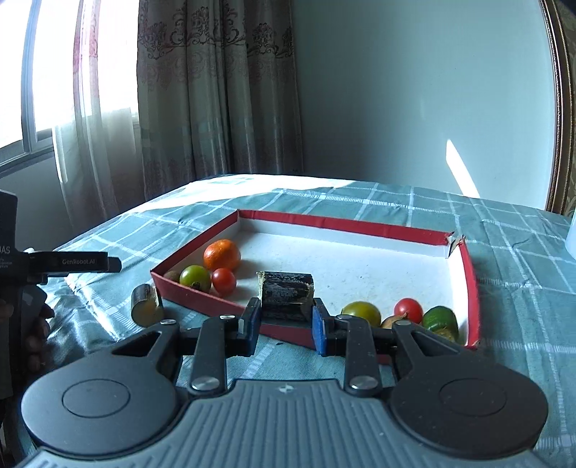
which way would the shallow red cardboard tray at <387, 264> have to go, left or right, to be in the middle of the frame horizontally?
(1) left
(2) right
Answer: (1)
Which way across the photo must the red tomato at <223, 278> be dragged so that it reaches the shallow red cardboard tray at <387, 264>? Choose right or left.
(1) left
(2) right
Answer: (2)
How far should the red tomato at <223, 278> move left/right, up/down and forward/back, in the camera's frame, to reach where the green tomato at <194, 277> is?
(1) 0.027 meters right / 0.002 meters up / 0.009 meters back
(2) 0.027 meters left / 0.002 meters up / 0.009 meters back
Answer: (2)
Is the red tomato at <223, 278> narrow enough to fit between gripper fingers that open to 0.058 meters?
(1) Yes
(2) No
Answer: (1)
